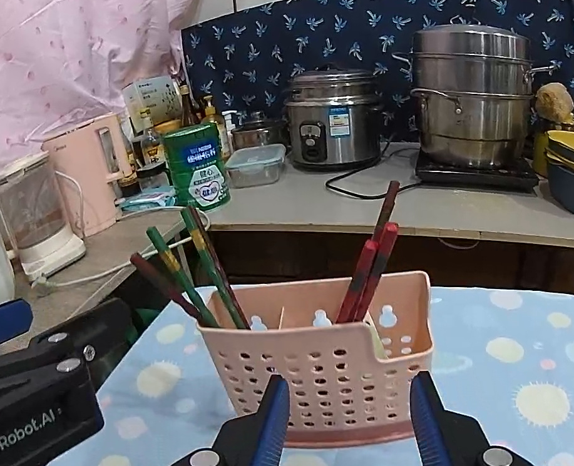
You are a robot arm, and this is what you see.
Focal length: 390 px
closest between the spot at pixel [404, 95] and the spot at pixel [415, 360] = The spot at pixel [415, 360].
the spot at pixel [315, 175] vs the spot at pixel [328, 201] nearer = The spot at pixel [328, 201].
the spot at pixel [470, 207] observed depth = 0.71 metres.
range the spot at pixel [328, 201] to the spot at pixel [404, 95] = 0.55 metres.
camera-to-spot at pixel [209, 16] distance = 1.30 metres.
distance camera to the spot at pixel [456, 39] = 0.68 metres.
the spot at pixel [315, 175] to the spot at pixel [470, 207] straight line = 0.42 metres.
